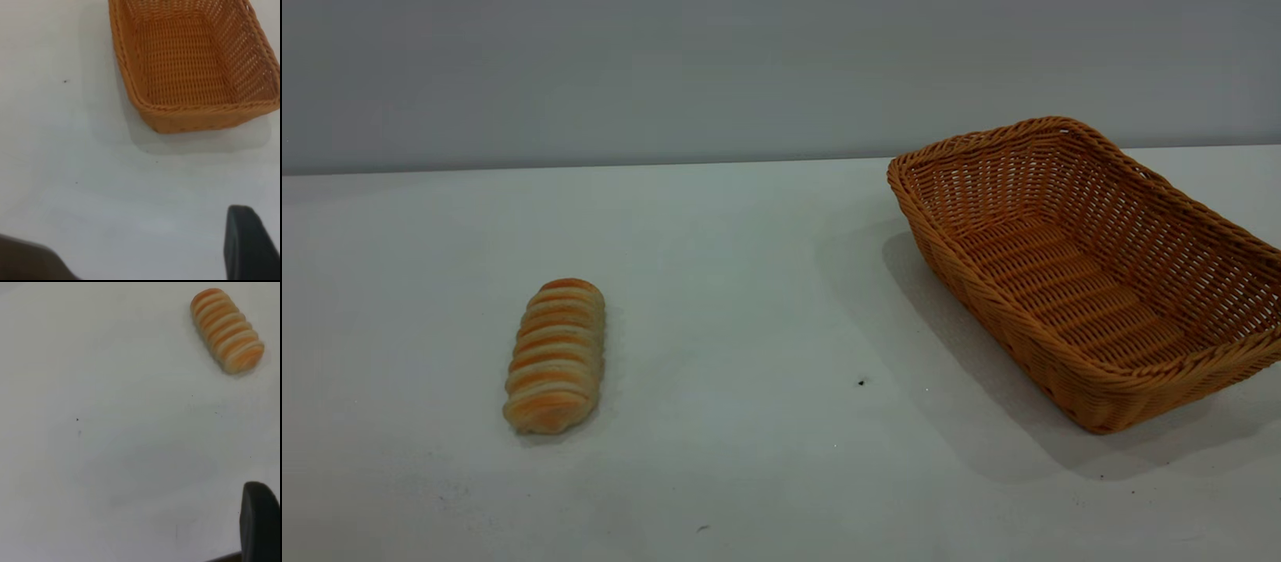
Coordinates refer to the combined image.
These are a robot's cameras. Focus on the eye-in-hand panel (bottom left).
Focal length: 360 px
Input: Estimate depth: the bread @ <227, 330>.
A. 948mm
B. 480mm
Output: B
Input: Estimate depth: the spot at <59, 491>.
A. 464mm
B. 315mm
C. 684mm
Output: A
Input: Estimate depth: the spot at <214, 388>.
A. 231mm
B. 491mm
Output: B
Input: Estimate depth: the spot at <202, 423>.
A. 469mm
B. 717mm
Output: A
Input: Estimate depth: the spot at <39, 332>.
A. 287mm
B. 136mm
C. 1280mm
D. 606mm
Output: D
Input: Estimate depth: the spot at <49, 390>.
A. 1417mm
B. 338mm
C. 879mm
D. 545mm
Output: D
